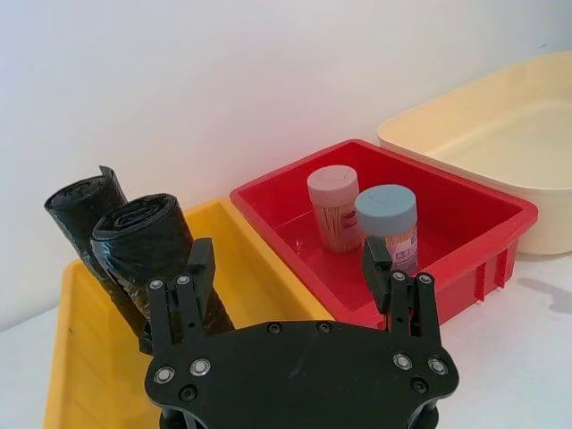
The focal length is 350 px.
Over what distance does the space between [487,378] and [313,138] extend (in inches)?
13.80

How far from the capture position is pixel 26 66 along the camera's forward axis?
1.075 feet

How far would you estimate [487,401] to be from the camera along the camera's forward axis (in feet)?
0.793

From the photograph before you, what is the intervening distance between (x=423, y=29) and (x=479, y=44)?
125mm

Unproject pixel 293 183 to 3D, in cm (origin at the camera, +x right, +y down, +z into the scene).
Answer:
(1.1, -4.0, 44.4)

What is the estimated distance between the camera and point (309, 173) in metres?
0.449

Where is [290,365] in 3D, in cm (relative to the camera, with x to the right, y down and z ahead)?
(0.2, 4.5, 10.6)

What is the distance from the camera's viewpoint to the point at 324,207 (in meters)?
0.358

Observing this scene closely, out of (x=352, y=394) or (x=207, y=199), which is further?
(x=207, y=199)

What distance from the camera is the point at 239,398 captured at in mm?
97

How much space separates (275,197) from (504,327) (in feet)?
0.888

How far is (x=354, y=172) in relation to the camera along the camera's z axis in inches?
14.23

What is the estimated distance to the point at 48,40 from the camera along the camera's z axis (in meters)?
0.329

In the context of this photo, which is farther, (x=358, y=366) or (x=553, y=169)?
(x=553, y=169)

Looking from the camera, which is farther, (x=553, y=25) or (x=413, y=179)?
(x=553, y=25)

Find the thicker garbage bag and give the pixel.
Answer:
[147,242]

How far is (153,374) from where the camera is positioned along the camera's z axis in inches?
4.06

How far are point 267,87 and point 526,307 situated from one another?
359 millimetres

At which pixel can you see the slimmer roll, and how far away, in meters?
(79, 208), 0.240 meters
